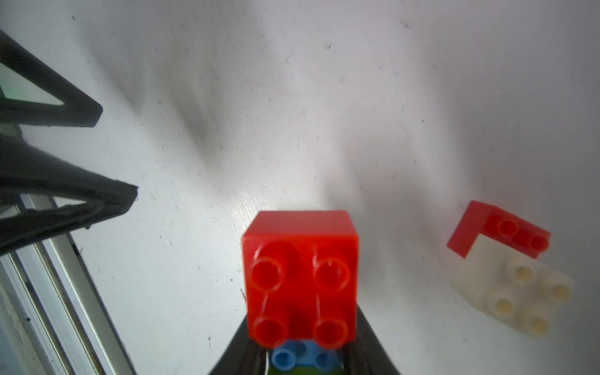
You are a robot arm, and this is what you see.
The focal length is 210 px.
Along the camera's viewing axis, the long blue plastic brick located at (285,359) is 7 cm out.
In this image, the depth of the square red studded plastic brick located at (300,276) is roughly 6 cm.
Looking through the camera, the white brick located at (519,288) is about 10 cm away.
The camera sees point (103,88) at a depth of 15 cm.
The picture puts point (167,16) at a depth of 14 cm.
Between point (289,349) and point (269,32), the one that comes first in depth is point (289,349).
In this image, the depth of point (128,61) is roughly 15 cm.
